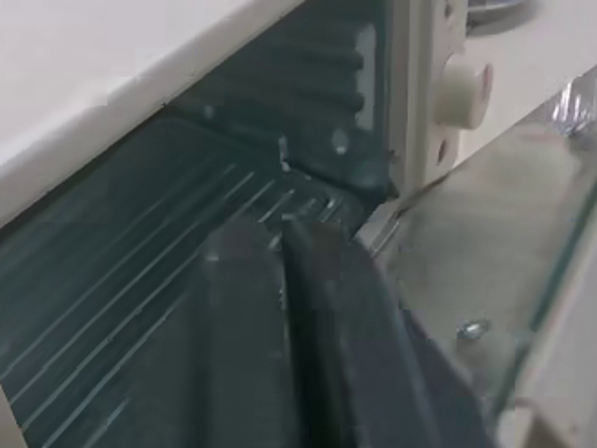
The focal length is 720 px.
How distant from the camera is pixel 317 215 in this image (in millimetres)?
362

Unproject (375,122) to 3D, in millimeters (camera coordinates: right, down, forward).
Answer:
(38, -50, 360)

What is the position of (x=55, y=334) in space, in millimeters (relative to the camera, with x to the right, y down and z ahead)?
(-104, 47, 301)

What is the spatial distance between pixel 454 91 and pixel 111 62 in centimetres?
22.7

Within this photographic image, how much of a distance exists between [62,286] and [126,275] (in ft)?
0.097

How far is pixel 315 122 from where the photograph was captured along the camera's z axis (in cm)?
38.1

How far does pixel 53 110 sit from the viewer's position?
14.3 cm

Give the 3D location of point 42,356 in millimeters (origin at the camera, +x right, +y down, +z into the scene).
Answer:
(-106, 55, 290)

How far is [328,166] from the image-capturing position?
0.384 metres

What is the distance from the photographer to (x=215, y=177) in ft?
1.257

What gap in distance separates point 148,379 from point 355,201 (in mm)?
309

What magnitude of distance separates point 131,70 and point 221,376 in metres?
0.108

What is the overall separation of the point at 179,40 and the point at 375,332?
0.381ft

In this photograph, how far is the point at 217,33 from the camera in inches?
6.85

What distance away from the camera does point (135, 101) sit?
15.3 centimetres

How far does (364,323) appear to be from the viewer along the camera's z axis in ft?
0.228

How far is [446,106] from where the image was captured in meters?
0.356
